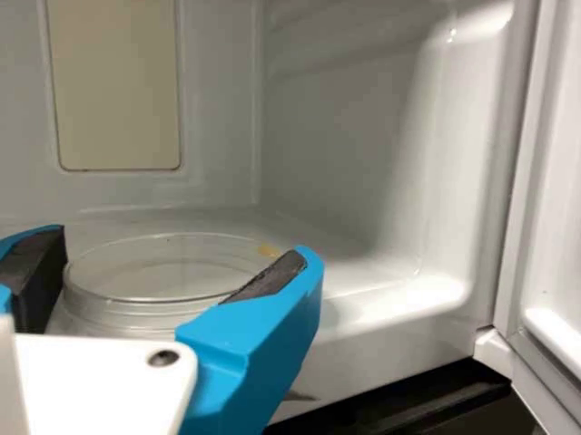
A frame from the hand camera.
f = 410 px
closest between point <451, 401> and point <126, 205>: point <451, 401>
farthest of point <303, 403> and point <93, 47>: point <93, 47>
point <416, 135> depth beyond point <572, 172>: 6.4cm
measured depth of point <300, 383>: 16.1cm
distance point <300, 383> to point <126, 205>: 27.1cm
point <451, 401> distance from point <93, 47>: 35.1cm
